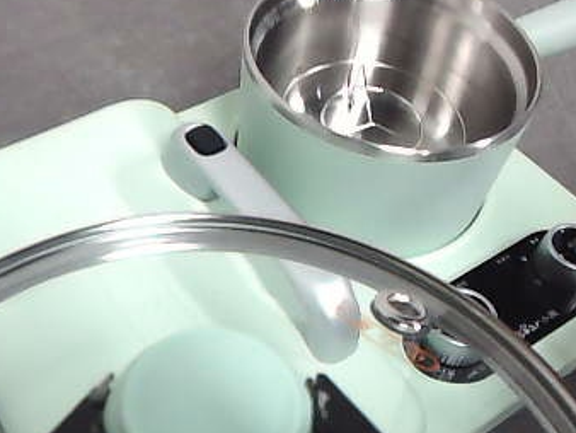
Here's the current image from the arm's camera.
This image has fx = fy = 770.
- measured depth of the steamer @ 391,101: 0.475 m
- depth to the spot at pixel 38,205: 0.392 m
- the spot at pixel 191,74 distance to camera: 0.604 m
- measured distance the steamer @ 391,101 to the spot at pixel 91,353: 0.239 m
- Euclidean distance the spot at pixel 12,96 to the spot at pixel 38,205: 0.205 m
